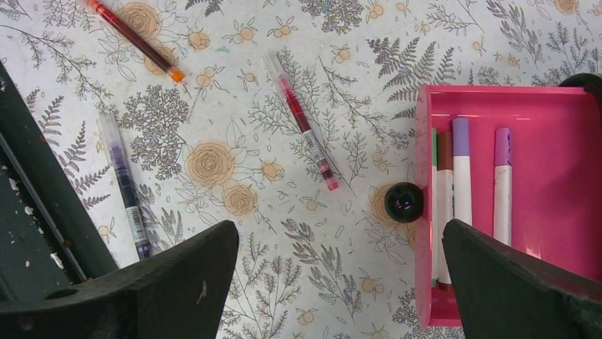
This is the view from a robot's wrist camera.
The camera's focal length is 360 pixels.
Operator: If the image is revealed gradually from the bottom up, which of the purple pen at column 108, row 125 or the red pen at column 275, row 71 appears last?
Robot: The red pen.
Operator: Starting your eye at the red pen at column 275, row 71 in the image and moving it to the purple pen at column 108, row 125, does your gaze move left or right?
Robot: Left.
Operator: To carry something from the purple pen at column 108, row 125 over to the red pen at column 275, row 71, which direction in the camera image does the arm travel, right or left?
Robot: Right.
